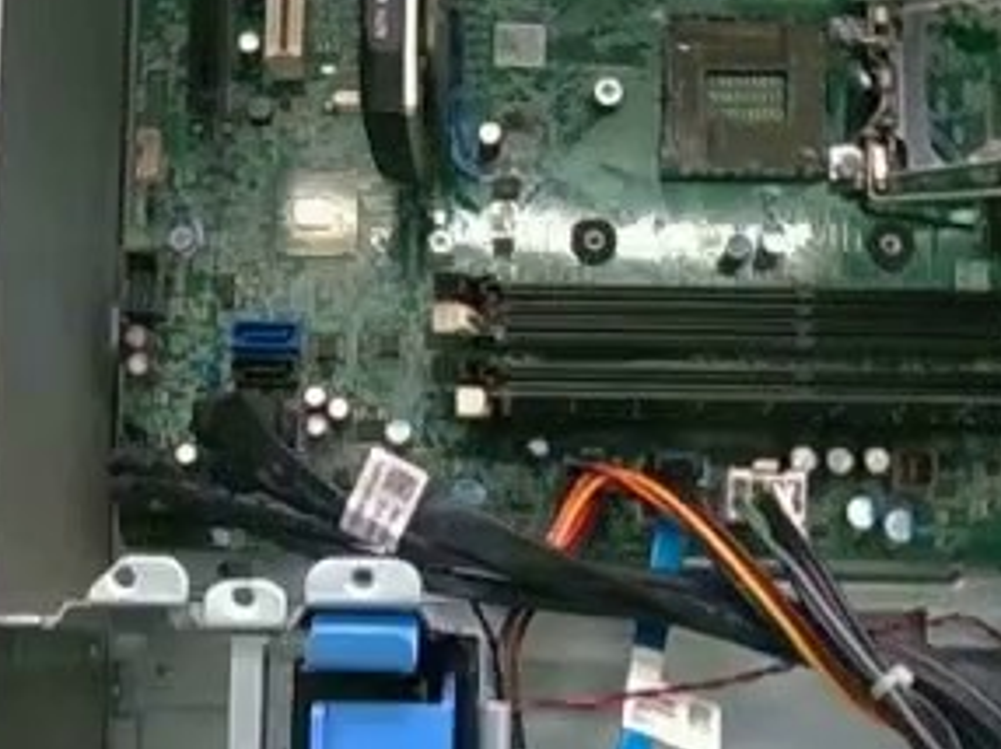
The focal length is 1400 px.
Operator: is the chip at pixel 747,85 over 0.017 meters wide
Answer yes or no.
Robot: Yes
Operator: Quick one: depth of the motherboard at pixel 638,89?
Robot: I'd estimate 35 centimeters.
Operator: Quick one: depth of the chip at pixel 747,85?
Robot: 35 centimeters or so.
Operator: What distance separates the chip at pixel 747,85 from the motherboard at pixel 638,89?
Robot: approx 3 centimeters
